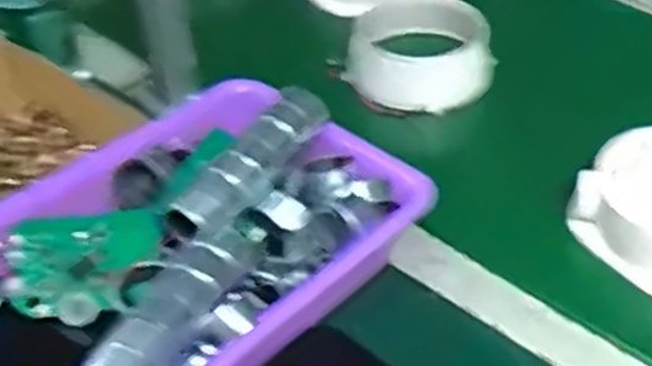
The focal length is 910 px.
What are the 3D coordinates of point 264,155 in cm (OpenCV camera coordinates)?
(-3.8, -1.9, 60.9)

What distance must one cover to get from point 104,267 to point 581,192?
1.072 ft

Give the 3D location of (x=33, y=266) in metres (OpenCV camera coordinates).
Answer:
(-0.168, 0.047, 0.587)

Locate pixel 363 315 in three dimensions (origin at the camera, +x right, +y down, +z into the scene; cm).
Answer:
(2.6, 8.6, 60.7)

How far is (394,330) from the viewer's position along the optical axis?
1.946 feet

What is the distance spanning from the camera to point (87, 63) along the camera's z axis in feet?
2.748

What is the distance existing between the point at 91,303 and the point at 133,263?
1.25 inches

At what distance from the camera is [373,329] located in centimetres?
59.5

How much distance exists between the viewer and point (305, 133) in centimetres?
64.6

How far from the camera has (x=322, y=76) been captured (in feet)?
2.563

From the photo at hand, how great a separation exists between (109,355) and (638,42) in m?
0.669

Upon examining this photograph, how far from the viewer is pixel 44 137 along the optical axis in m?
0.740

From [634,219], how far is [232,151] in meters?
0.292

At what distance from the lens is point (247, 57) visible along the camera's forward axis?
793 mm

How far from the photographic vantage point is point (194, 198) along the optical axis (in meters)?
0.587

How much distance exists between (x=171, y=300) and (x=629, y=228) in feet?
1.071

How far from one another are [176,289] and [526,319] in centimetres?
22.9

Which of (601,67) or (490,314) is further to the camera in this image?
(601,67)

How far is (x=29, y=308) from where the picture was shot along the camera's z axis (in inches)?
22.52
